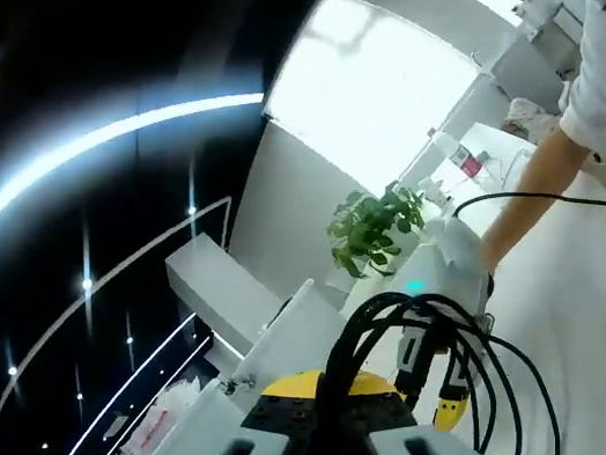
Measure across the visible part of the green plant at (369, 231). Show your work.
Physical size: about 40.9 cm
Endpoints: (345, 269), (399, 187)
Apparent size = sqrt((399 - 345)^2 + (269 - 187)^2) = 98 px
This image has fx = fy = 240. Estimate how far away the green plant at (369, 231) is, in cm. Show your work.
Distance from the camera = focal length * physical size / apparent size = 240 * 40.9 / 98 = 100.2 cm
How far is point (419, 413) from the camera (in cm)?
27.0
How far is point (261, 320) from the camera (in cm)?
280.7
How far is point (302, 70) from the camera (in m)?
2.170
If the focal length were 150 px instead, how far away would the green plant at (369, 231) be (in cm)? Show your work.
Distance from the camera = focal length * physical size / apparent size = 150 * 40.9 / 98 = 62.6 cm
